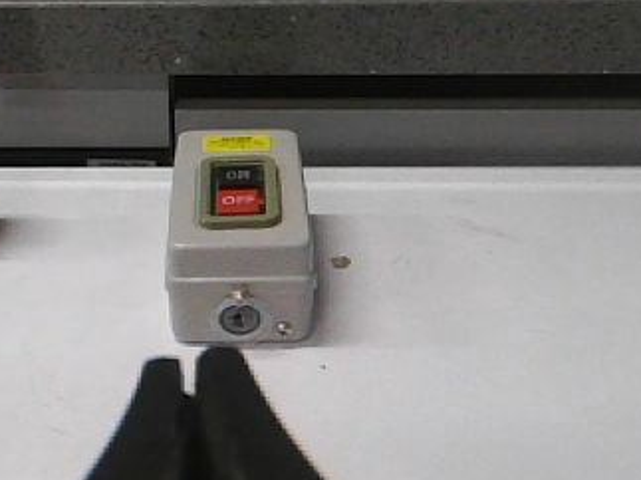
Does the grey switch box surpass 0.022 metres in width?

Yes

